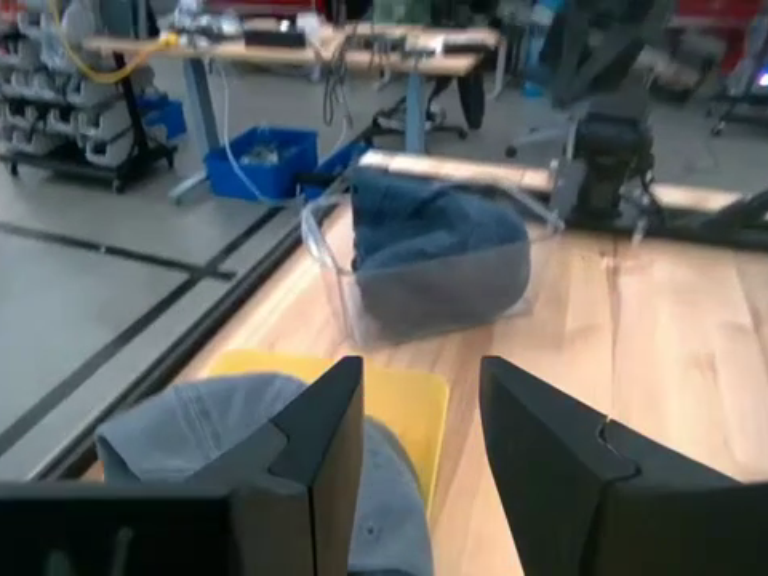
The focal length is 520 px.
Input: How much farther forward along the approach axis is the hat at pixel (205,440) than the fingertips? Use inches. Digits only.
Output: 5.0
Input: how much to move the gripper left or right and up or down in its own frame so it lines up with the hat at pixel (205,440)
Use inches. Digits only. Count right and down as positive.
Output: -3.9, 4.2
